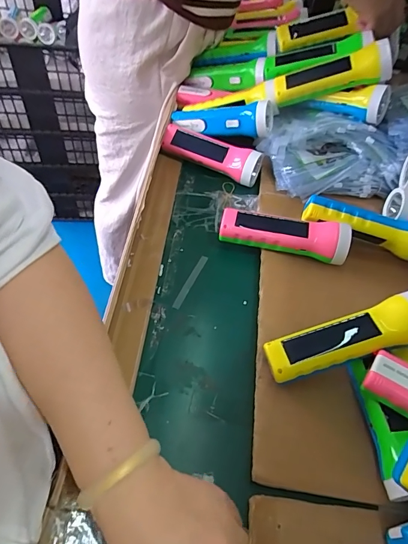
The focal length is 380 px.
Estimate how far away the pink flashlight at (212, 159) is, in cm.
61.5
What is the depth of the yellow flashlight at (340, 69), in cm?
56.9
